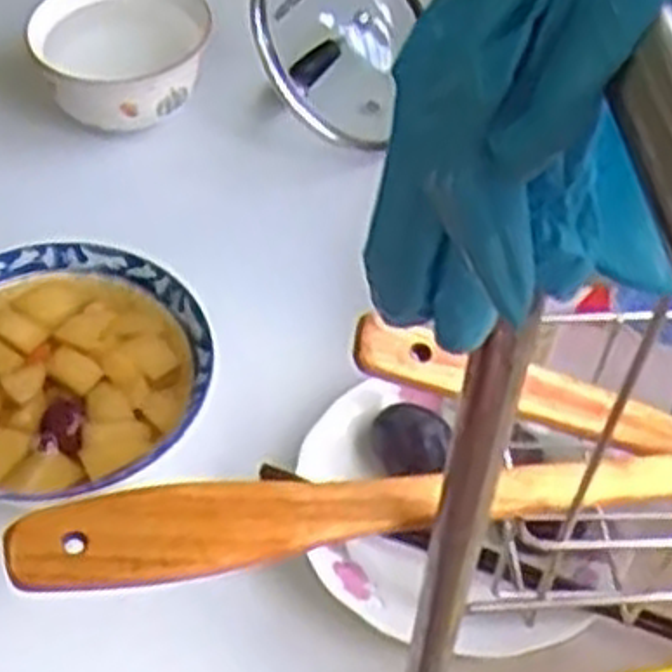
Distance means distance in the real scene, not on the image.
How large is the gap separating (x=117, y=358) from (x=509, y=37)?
49.8 cm

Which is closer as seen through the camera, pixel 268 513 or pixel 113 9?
pixel 268 513

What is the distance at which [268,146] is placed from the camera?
0.823 meters

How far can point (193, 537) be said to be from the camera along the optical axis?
363 mm

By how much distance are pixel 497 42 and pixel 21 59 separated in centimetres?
65.0

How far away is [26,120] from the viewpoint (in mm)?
819

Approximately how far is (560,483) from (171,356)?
31.1cm

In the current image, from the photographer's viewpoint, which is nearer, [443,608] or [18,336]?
[443,608]

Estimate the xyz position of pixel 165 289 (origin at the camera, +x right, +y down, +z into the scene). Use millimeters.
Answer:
(-98, -27, 666)

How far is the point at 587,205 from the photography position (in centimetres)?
23.2

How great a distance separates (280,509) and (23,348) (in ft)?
1.147

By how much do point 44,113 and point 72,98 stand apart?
4.9 cm

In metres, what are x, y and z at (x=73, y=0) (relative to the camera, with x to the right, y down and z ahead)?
(-0.184, -0.236, 0.805)

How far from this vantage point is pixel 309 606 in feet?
1.917

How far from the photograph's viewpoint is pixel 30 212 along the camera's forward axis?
2.822 ft

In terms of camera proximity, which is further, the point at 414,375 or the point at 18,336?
the point at 18,336

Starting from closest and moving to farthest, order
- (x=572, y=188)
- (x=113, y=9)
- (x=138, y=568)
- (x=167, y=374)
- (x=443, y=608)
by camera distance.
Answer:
(x=572, y=188), (x=138, y=568), (x=443, y=608), (x=167, y=374), (x=113, y=9)

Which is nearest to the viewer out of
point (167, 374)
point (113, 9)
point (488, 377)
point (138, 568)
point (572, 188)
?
point (572, 188)

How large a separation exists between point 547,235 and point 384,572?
39.9 centimetres

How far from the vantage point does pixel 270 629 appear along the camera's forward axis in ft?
1.910

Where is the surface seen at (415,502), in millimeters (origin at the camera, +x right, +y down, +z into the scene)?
(26, 54, 382)

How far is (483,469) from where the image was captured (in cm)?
33.4

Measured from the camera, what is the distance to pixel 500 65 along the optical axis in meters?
0.192
